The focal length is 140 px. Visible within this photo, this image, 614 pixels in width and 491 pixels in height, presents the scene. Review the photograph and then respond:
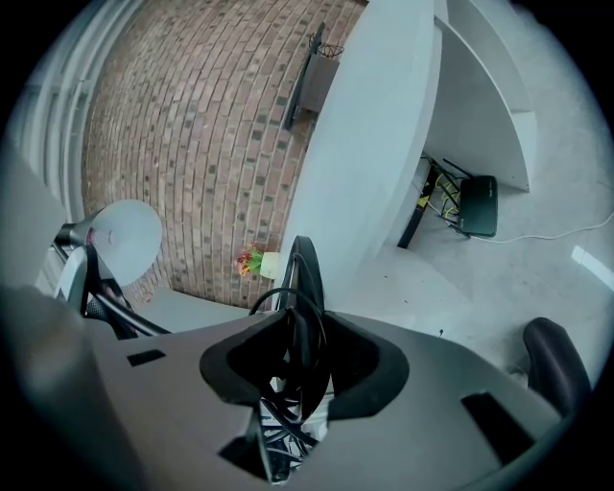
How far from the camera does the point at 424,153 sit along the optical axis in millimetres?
503

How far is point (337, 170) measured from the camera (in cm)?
16.0

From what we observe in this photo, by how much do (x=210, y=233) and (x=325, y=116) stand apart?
0.719m

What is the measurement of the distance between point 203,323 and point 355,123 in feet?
3.222

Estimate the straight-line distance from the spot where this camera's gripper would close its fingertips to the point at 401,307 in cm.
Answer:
28.9

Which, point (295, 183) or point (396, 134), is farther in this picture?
point (295, 183)

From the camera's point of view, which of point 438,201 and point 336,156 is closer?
point 336,156

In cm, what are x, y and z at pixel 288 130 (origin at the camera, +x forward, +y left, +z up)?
(52.4, 8.3, 48.3)

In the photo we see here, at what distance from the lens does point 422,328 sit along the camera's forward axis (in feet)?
0.820

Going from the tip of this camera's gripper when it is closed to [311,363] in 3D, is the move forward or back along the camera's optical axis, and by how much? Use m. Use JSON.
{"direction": "back", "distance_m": 0.020}

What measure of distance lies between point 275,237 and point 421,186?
0.831m

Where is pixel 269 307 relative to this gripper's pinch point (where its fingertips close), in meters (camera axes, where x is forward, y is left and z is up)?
(0.817, 0.256, -0.380)

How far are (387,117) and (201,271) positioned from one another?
1012mm

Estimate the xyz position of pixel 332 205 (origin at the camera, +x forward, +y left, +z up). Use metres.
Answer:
(0.156, -0.027, 0.042)

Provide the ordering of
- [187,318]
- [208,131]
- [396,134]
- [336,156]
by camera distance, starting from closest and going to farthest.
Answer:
[396,134] < [336,156] < [208,131] < [187,318]

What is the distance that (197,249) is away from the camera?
2.288ft

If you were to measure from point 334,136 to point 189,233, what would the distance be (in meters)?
0.823

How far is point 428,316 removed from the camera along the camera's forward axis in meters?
0.264

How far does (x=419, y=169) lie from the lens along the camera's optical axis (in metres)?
0.570

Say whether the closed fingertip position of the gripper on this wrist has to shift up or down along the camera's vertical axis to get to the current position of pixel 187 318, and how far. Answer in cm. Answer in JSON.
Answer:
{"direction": "down", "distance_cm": 36.1}

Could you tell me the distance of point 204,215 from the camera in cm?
62.7

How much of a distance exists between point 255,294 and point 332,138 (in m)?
0.919

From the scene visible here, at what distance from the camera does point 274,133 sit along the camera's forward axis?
524 millimetres

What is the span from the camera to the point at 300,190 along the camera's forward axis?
0.463 m

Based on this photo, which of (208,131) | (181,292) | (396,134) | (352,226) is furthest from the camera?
(181,292)

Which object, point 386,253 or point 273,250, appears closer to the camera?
point 386,253

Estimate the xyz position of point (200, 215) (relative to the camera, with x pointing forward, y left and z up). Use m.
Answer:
(0.625, 0.535, 0.143)
